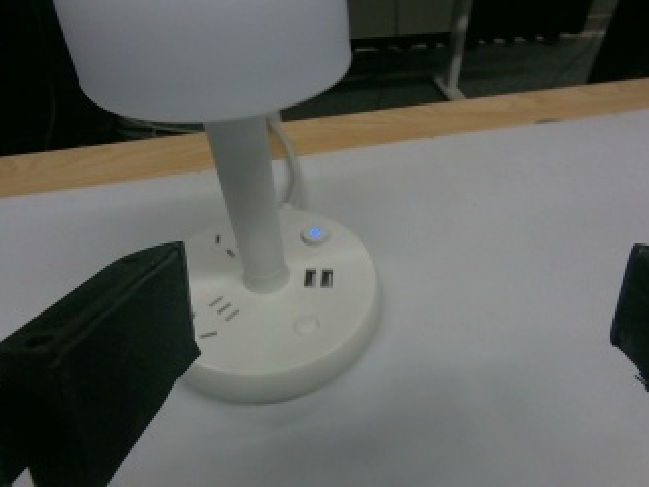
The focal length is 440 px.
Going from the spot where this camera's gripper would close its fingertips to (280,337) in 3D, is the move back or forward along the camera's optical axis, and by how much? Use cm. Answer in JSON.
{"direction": "forward", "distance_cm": 9.6}

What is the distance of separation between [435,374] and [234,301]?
0.108m

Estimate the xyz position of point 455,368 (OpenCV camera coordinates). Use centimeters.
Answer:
(6.8, 6.5, 22.3)

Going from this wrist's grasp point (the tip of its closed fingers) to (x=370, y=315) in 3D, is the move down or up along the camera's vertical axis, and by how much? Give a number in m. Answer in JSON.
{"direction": "down", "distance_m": 0.028}

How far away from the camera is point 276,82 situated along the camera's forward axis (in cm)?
12.6

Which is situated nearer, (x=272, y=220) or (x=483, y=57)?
(x=272, y=220)

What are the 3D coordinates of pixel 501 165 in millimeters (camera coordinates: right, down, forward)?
(147, -65, 353)

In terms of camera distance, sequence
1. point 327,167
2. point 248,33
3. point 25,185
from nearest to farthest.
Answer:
point 248,33
point 327,167
point 25,185

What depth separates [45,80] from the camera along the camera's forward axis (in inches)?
50.69

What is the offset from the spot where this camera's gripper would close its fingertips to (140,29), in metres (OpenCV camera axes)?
(-0.065, -0.061, 0.001)

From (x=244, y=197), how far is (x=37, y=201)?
233 mm

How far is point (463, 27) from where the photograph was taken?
1526 millimetres

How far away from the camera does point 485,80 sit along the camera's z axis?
1775 mm

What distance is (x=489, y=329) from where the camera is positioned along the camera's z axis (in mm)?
239

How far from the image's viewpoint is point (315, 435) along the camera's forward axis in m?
0.203

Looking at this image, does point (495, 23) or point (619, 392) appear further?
point (495, 23)

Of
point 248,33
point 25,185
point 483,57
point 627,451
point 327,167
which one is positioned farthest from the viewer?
point 483,57

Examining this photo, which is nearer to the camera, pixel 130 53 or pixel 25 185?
pixel 130 53

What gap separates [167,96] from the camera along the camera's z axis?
0.123m

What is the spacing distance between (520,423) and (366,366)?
7.9cm

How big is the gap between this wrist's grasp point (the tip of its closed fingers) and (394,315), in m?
0.142

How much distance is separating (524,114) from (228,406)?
1.363ft

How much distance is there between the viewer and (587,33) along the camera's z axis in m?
2.102

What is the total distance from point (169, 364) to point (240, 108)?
2.94 inches

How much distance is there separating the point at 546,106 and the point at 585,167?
149 millimetres

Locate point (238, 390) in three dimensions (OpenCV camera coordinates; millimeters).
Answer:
(-39, 67, 204)

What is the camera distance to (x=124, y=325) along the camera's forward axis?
71 mm
